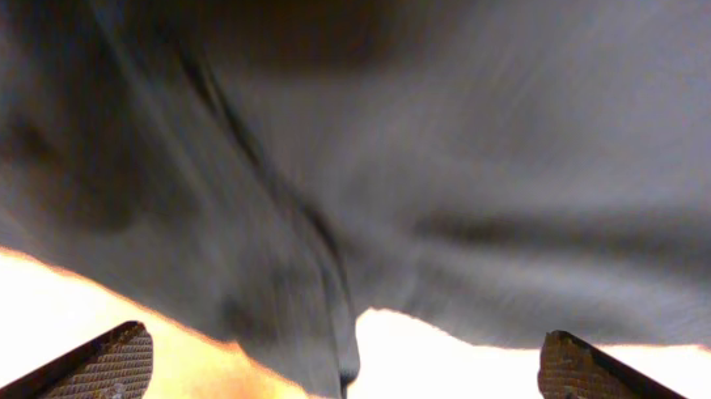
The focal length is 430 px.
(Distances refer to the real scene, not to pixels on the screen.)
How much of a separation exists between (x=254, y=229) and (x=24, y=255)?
99 millimetres

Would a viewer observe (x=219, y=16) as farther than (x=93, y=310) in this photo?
No

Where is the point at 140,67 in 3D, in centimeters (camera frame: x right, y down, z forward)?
(-6.7, -4.1, 13.0)

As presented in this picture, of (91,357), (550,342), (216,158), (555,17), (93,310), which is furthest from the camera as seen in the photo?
(93,310)

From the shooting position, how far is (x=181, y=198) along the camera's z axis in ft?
0.518

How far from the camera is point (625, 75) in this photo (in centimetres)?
12.7

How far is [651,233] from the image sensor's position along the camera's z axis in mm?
157

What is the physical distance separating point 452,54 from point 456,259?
80 millimetres

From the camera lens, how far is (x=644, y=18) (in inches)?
4.65

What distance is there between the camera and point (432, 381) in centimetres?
22.1

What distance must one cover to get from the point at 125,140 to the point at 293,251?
73mm

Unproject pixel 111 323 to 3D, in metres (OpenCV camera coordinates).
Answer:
(-0.114, 0.058, 0.196)

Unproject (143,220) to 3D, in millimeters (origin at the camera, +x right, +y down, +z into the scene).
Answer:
(-83, 8, 165)

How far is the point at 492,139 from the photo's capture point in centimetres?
14.0

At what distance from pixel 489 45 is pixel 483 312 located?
0.378 ft

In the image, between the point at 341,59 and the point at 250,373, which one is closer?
the point at 341,59

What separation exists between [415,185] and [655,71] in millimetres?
80

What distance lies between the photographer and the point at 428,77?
129 millimetres

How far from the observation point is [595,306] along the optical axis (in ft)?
0.592

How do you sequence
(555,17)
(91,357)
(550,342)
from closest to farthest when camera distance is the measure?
(91,357), (550,342), (555,17)

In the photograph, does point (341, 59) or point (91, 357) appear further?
point (341, 59)

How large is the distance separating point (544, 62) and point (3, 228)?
0.674 feet

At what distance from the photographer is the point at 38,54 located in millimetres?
126
